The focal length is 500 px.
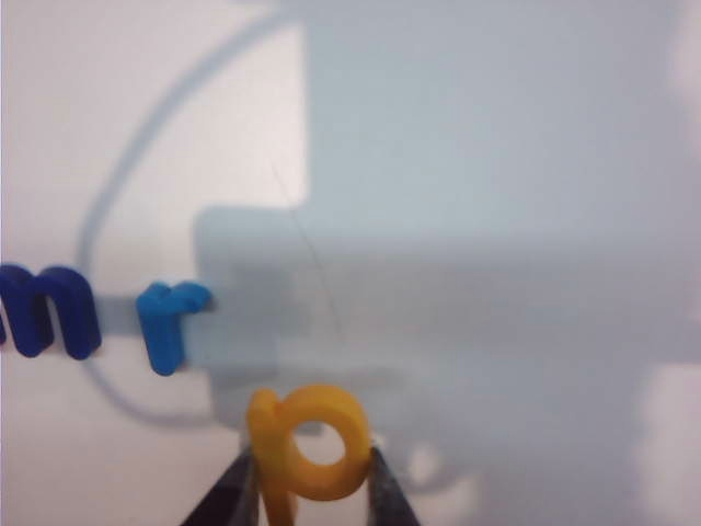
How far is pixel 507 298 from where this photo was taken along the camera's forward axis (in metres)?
0.118

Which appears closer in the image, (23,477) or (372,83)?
(372,83)

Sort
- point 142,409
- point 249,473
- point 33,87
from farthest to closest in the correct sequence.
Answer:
point 142,409, point 33,87, point 249,473

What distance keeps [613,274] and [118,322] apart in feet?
0.398

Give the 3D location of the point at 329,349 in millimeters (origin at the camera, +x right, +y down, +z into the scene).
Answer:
(-7, 22, 127)

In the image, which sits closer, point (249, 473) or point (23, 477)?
point (249, 473)

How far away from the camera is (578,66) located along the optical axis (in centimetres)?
9.8

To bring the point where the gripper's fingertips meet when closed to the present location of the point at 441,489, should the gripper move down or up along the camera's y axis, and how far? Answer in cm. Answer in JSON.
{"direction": "down", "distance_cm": 2.7}

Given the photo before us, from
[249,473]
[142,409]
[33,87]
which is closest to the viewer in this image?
[249,473]

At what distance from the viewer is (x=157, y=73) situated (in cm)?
10.5

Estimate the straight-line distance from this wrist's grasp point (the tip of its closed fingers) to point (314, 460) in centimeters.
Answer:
4.8

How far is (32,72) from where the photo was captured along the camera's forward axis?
0.107 metres

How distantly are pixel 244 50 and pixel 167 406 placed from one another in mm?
95

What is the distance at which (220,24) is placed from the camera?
100mm

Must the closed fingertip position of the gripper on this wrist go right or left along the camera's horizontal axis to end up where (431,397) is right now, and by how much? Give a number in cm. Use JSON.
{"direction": "right", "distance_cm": 2.8}

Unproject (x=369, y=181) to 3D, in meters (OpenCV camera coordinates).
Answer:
(0.003, -0.018, 0.110)

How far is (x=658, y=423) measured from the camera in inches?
5.03

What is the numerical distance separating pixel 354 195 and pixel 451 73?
3.2 cm

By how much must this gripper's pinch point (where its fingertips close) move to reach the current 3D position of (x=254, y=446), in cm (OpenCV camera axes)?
(-1.1, -0.1, 0.2)

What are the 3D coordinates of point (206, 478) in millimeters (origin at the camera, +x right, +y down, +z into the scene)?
(-44, 64, 147)

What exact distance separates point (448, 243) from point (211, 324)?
2.47 inches

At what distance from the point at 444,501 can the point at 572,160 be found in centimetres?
10.0

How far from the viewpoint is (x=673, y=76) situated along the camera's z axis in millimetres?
98

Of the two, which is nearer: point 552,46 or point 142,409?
point 552,46

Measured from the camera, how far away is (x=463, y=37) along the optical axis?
0.098m

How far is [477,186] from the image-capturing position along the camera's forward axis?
0.109m

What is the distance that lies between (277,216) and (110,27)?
51mm
